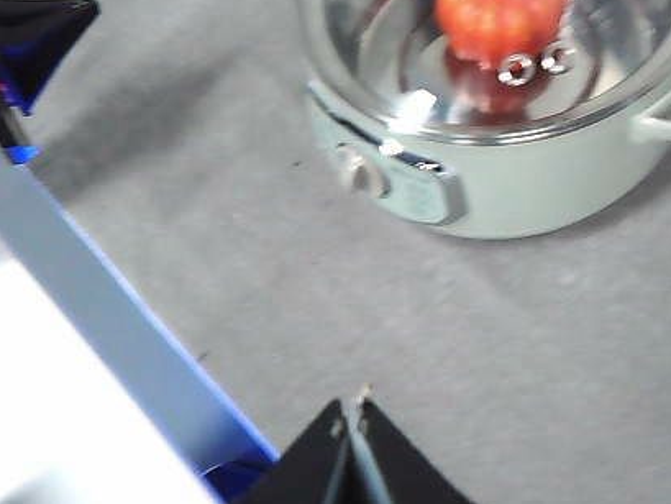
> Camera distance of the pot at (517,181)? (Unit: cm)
about 40.9 cm
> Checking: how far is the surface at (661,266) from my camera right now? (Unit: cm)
about 47.1 cm
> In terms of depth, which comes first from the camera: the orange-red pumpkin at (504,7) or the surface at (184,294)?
the orange-red pumpkin at (504,7)
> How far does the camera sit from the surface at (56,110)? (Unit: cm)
about 63.2 cm
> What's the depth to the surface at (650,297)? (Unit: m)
about 0.464 m
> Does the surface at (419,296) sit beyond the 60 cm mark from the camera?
no
